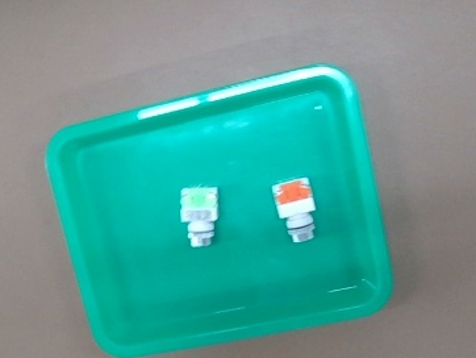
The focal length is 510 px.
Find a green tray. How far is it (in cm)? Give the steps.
Position in the image: (158, 295)
Edges: (69, 245), (373, 184)
Size in the image = √((373 - 69)² + (245 - 184)²) = 310 px
Physical size ≈ 32.5 cm
Distance = focal length · physical size / size in the image = 510 · 32.5 / 310 = 53.5 cm
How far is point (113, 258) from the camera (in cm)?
58.1
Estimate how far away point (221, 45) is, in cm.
53.0
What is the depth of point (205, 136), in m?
0.547
